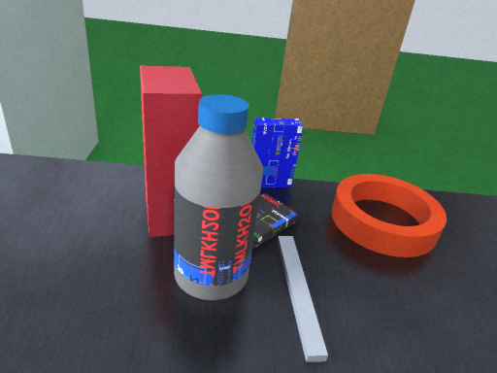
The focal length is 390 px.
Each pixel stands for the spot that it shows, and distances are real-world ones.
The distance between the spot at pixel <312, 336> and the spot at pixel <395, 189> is 212 millimetres.
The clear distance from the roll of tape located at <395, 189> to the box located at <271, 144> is 49 millimetres.
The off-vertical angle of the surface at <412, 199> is 1 degree.
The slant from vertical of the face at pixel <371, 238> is 0 degrees.
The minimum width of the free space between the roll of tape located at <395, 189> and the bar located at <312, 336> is 54 millimetres.
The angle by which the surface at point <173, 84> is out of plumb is 90 degrees.
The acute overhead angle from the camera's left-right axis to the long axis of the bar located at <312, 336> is 84 degrees.
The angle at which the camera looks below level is 32 degrees.
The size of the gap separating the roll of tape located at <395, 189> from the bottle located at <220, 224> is 106 millimetres.
